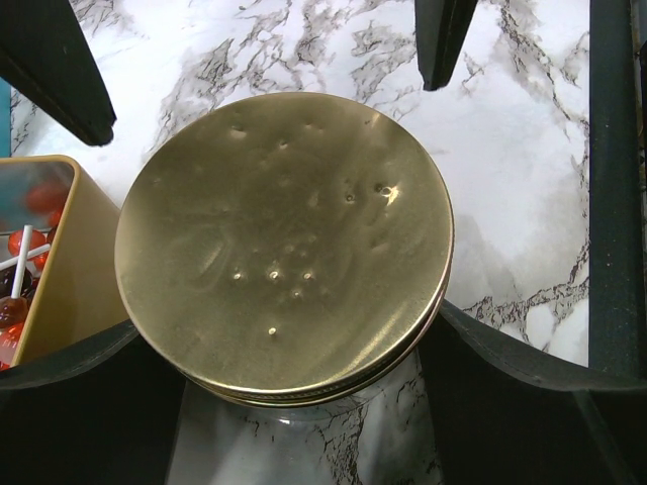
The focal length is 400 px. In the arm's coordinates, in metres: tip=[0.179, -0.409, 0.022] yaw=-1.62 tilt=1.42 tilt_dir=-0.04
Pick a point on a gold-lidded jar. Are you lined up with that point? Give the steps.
Gold-lidded jar: at (284, 250)
Going straight down, the gripper lands at: (309, 297)
Offset right in the image ≈ 0.002 m
Offset up in the image ≈ -0.015 m (as if seen from straight overhead; perspective puts the point's pixel above the landing spot)
Image right, in the arm's axes = (cos(yaw), sin(yaw)) = (cos(-1.62), sin(-1.62)) = (-0.049, -0.999)
Image up, in the arm's axes = (-sin(yaw), cos(yaw)) = (0.999, -0.049)
Move = offset right · image right + offset up · image up = 0.002 · (-0.049, -0.999) + (-0.015) · (0.999, -0.049) = (-0.015, -0.001) m
Target = tip + move = (0.179, -0.409) + (-0.015, -0.001) = (0.164, -0.410) m
Length of the move = √((-0.015)² + (-0.001)²) = 0.015 m
Lined up (within 0.02 m)? 0.015 < 0.02, so yes
